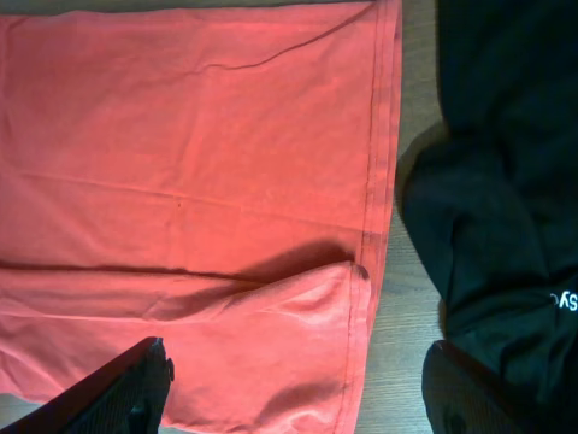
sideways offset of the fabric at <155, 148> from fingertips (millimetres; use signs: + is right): -119
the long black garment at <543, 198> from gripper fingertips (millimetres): 252
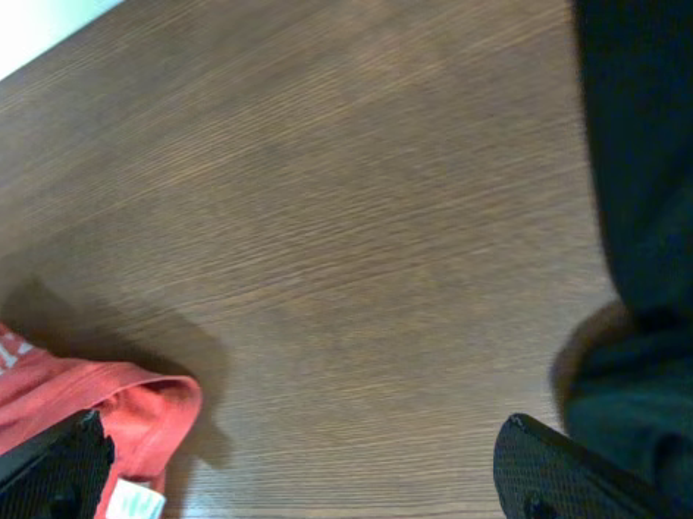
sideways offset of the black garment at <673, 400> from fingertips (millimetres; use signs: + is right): 175
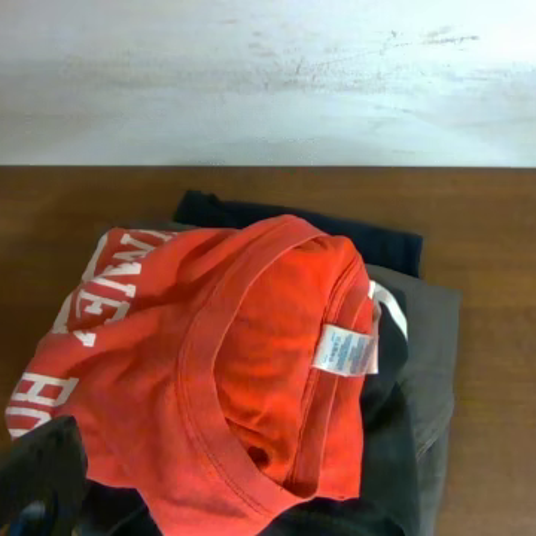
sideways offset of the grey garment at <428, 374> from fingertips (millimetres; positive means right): 81
